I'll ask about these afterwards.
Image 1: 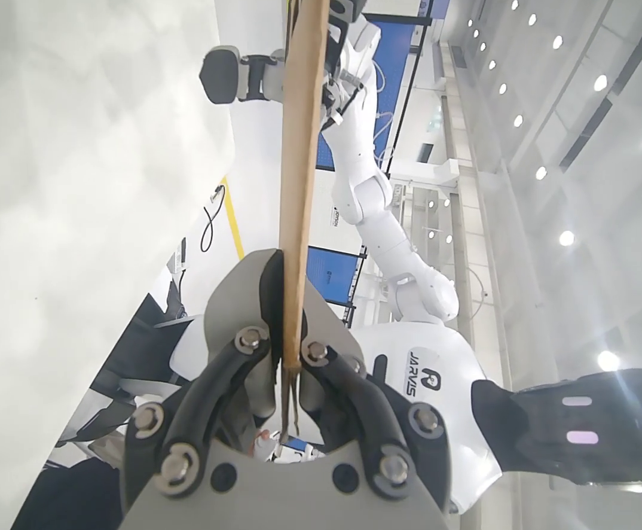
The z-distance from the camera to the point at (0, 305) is 9.9 inches.
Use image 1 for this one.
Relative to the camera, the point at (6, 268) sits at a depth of 9.9 inches.
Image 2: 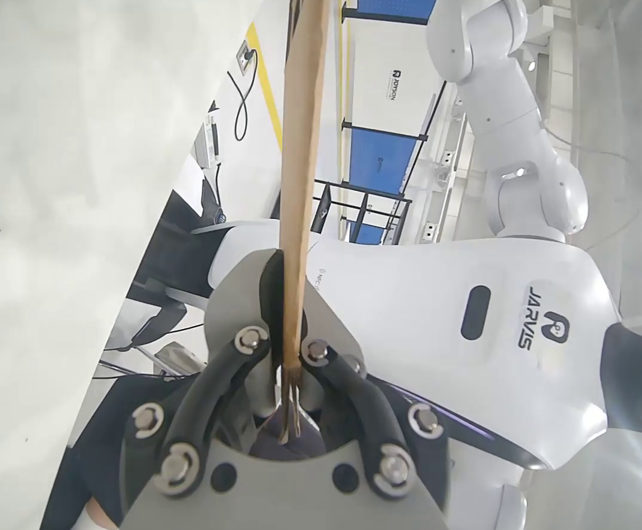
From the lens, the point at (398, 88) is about 134.5 inches away.
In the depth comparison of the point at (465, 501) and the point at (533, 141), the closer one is the point at (465, 501).
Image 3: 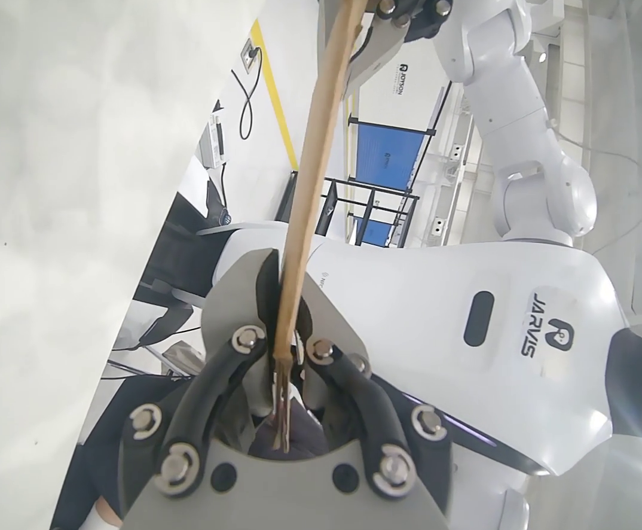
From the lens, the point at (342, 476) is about 2.3 inches away.
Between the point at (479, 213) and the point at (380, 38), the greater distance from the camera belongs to the point at (479, 213).
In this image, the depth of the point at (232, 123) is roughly 58.5 inches.
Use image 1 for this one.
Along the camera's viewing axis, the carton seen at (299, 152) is 3.4 inches out.
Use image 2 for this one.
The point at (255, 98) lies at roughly 66.6 inches from the camera.
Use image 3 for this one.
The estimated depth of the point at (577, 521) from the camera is 119.2 inches.
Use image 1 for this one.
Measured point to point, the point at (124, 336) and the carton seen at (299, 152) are 39.2 inches apart.
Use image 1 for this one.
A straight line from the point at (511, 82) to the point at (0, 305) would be 281.8 inches long.
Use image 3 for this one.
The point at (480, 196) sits 195.9 inches from the camera.
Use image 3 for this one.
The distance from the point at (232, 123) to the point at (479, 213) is 180.9 inches.
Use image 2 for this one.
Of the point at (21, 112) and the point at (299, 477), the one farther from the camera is the point at (21, 112).
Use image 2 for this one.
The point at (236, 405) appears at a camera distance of 3.1 inches.
